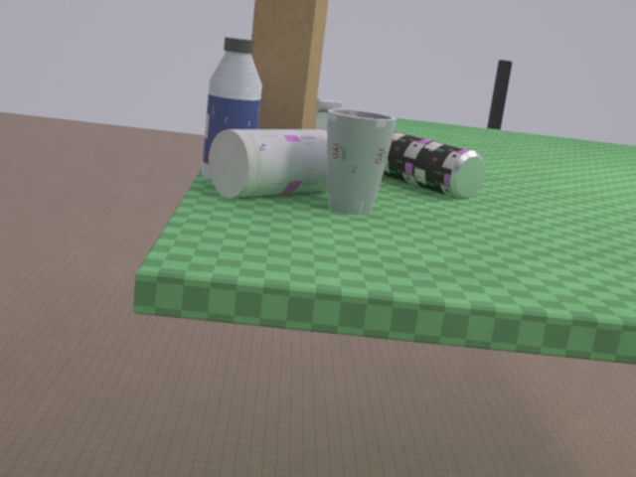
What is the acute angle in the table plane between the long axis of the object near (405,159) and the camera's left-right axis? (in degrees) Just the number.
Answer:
51
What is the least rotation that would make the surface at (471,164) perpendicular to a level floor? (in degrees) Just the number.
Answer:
0
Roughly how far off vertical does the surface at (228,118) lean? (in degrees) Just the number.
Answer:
0
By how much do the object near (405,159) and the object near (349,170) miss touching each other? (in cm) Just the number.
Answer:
11.7
